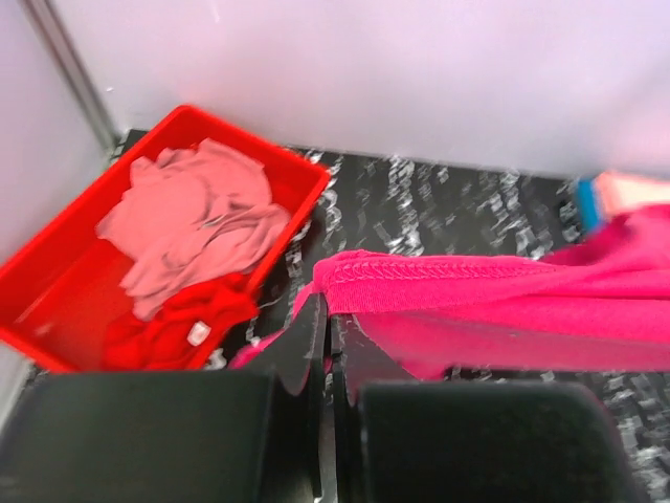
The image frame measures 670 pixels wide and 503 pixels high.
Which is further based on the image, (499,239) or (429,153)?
(429,153)

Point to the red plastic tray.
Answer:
[303, 190]

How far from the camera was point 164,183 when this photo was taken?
2.113 feet

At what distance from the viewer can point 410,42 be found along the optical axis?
1.886 feet

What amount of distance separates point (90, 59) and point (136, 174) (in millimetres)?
188

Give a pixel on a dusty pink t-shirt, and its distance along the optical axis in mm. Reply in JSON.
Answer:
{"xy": [194, 225], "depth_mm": 579}

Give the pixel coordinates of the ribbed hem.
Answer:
(440, 277)

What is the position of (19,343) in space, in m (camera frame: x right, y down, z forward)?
(-0.371, 0.103, 0.472)

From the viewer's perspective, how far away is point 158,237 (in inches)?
22.99

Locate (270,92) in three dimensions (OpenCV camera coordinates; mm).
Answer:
(-108, -265, 663)

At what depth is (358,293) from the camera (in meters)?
0.14

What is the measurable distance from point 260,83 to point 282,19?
0.12m

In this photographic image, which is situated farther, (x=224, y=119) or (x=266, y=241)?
(x=224, y=119)

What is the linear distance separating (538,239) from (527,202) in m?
0.08

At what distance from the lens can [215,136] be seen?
69.9cm

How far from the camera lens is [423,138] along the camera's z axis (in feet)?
2.41

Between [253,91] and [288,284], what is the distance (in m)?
0.32

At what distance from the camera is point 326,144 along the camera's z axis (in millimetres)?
760

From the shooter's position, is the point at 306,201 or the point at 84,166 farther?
the point at 84,166

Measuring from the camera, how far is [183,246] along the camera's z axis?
542mm
